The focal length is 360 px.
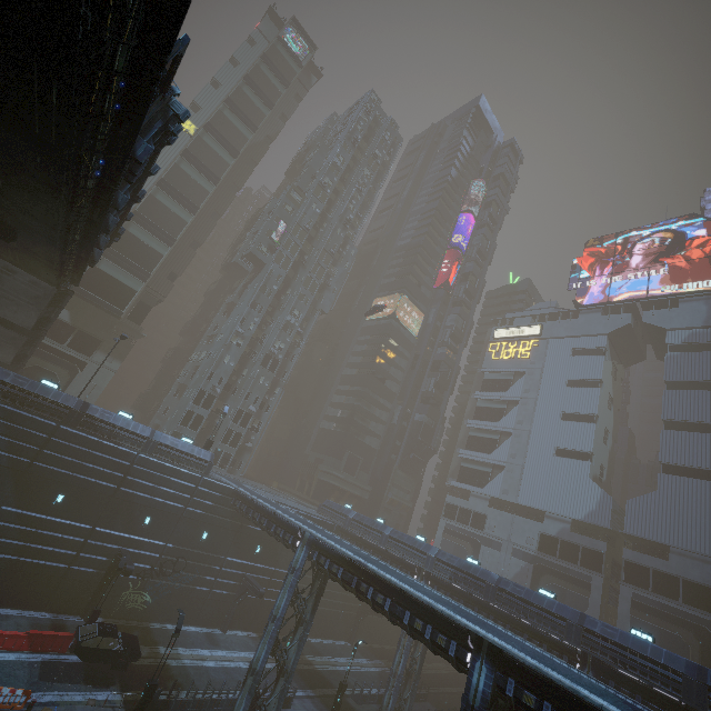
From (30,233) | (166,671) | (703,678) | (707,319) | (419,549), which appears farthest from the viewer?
(707,319)

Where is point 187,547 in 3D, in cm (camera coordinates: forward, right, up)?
(3244, -1536, -1749)

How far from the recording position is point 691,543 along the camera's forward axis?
40.5m

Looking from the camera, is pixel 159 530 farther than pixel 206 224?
No

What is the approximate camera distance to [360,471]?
65938 millimetres

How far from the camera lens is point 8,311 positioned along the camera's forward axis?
26906 mm

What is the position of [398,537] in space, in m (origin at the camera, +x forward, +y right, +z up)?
(37.03, 4.46, -18.92)

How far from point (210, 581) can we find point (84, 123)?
3720 centimetres

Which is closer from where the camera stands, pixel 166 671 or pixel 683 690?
pixel 683 690

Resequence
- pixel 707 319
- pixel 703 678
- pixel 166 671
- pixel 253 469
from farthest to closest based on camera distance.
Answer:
1. pixel 253 469
2. pixel 707 319
3. pixel 166 671
4. pixel 703 678

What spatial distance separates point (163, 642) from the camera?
28.1 metres

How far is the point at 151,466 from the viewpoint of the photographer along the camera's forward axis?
30453mm

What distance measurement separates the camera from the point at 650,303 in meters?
57.5

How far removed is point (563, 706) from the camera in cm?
1273

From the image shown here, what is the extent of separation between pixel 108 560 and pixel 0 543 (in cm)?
696

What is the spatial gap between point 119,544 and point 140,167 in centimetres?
2996

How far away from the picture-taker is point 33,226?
1539 cm

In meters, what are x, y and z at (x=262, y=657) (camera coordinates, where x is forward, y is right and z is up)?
(22.59, -5.90, -19.17)

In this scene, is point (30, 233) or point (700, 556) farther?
point (700, 556)

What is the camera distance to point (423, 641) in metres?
17.2

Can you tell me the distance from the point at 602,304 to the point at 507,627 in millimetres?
55494

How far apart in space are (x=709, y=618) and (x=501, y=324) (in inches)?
2090

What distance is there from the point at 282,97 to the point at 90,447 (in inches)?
2378
